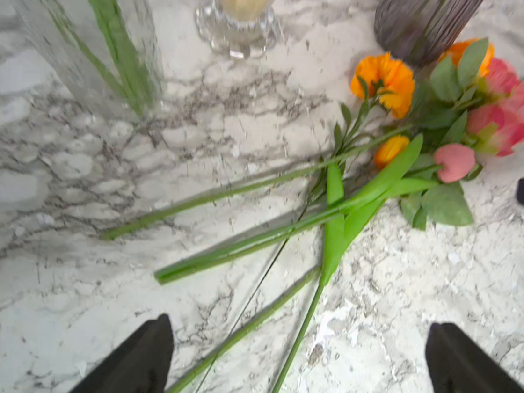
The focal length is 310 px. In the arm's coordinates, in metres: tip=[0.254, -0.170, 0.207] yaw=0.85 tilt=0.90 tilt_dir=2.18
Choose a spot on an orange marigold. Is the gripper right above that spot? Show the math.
Orange marigold: at (388, 83)
Spot straight below the gripper: (234, 311)
Offset right in the picture ≈ 0.148 m
Offset up in the picture ≈ 0.216 m
Picture right, in the arm's axes = (cos(yaw), sin(yaw)) = (cos(0.85), sin(0.85)) = (0.660, 0.751)
Picture up, in the arm's axes = (-sin(yaw), cos(yaw)) = (-0.751, 0.660)
Move = offset right · picture right + offset up · picture up = 0.148 · (0.660, 0.751) + 0.216 · (-0.751, 0.660) = (-0.065, 0.254) m
Target = tip + move = (0.254, -0.170) + (-0.065, 0.254) = (0.189, 0.084) m
Distance to move = √((-0.065)² + 0.254²) = 0.262 m
Lined up (within 0.02 m)? 0.262 ≥ 0.02, so no
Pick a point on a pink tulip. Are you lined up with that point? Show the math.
Pink tulip: at (456, 161)
Spot straight below the gripper: (234, 311)
Offset right in the picture ≈ 0.213 m
Offset up in the picture ≈ 0.133 m
Picture right, in the arm's axes = (cos(yaw), sin(yaw)) = (cos(0.85), sin(0.85)) = (0.660, 0.751)
Picture up, in the arm's axes = (-sin(yaw), cos(yaw)) = (-0.751, 0.660)
Move = offset right · picture right + offset up · picture up = 0.213 · (0.660, 0.751) + 0.133 · (-0.751, 0.660) = (0.041, 0.248) m
Target = tip + move = (0.254, -0.170) + (0.041, 0.248) = (0.295, 0.078) m
Distance to move = √(0.041² + 0.248²) = 0.251 m
Lined up (within 0.02 m)? 0.251 ≥ 0.02, so no
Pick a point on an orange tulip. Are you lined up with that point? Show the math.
Orange tulip: at (390, 149)
Spot straight below the gripper: (234, 311)
Offset right in the picture ≈ 0.152 m
Offset up in the picture ≈ 0.148 m
Picture right, in the arm's axes = (cos(yaw), sin(yaw)) = (cos(0.85), sin(0.85)) = (0.660, 0.751)
Picture up, in the arm's axes = (-sin(yaw), cos(yaw)) = (-0.751, 0.660)
Move = offset right · picture right + offset up · picture up = 0.152 · (0.660, 0.751) + 0.148 · (-0.751, 0.660) = (-0.011, 0.212) m
Target = tip + move = (0.254, -0.170) + (-0.011, 0.212) = (0.243, 0.042) m
Distance to move = √((-0.011)² + 0.212²) = 0.212 m
Lined up (within 0.02 m)? 0.212 ≥ 0.02, so no
